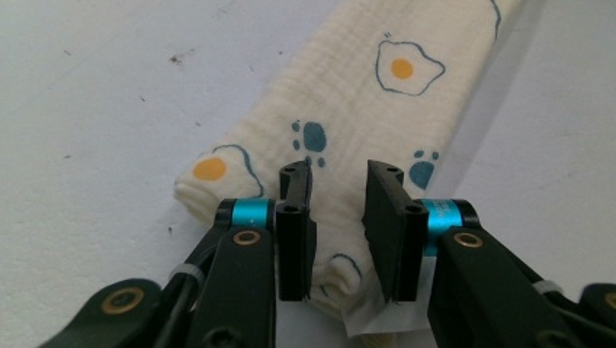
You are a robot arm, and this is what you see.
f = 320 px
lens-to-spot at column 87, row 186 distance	12.4 centimeters
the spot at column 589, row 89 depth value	14.3 centimeters
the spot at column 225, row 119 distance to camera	13.8 centimeters
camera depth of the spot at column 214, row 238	7.4 centimeters
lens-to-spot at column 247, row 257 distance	6.3 centimeters
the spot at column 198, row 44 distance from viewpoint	16.1 centimeters
